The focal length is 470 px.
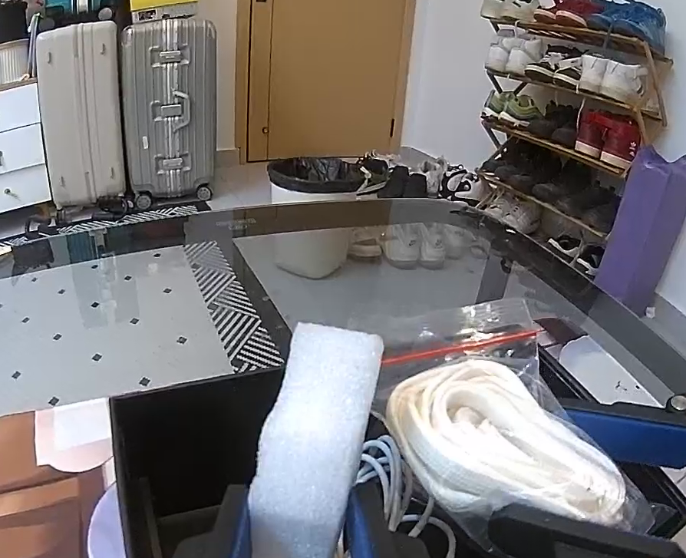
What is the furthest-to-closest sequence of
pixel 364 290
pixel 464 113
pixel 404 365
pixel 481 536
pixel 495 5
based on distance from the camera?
pixel 464 113 → pixel 495 5 → pixel 364 290 → pixel 404 365 → pixel 481 536

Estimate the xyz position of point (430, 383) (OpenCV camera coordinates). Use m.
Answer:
(0.028, 0.032, 0.146)

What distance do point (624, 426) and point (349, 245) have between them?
385 millimetres

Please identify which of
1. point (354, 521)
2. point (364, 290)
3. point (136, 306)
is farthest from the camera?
point (364, 290)

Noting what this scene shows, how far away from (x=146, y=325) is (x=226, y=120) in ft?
6.92

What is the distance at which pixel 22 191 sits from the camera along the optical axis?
1.47 metres

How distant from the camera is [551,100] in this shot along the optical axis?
158.7cm

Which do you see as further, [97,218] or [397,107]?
[397,107]

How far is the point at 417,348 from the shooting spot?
173mm

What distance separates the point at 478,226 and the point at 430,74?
2.07 metres

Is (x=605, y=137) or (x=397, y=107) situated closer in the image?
(x=605, y=137)

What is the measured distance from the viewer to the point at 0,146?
4.419ft

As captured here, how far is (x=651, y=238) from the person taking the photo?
3.951ft

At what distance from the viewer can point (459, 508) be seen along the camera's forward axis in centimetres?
11.8

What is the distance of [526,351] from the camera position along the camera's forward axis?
0.537 feet

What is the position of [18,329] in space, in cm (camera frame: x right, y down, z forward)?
(-24.3, 2.7, 29.4)

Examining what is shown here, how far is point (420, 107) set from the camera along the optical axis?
8.143ft

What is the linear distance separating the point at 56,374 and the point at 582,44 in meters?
1.74

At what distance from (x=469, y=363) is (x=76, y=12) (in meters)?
1.81

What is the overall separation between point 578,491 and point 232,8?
92.13 inches

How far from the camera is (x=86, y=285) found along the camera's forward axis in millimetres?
361

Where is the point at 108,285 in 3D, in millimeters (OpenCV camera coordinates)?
(-194, -1, 361)

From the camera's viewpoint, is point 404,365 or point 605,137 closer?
point 404,365
